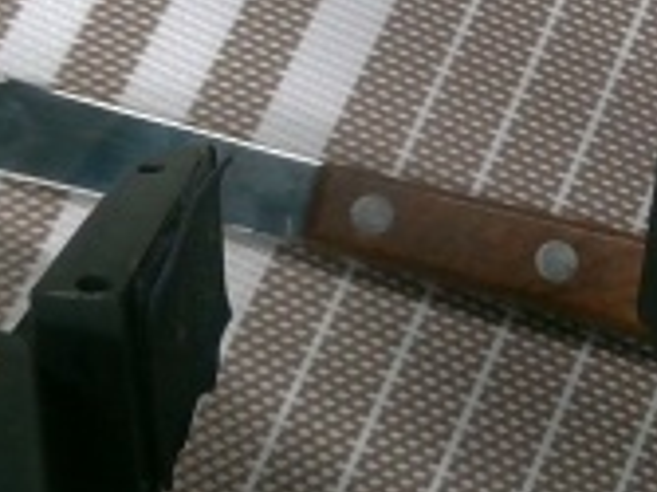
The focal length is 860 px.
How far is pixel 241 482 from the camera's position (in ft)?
0.438

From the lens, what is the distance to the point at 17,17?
0.141 m

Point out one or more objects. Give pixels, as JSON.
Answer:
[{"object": "knife", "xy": [127, 159]}]

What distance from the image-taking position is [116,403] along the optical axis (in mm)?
73

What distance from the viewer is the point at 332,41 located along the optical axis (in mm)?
138

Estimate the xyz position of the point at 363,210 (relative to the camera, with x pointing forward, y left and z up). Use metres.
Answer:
(0.127, -0.005, 0.005)

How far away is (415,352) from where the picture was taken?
0.439 feet

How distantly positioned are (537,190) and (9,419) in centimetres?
9.2

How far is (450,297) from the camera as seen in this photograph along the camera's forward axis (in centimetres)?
13.4

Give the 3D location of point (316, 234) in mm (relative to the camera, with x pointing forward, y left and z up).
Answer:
(129, 2, 2)

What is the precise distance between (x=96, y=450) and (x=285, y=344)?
0.062 meters

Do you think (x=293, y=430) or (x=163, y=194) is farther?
(x=293, y=430)

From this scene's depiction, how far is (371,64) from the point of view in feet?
0.449

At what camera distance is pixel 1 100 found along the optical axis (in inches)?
5.45

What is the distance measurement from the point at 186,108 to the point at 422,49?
0.129 feet

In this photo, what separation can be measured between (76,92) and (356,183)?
4.9 centimetres

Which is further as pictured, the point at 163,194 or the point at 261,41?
the point at 261,41
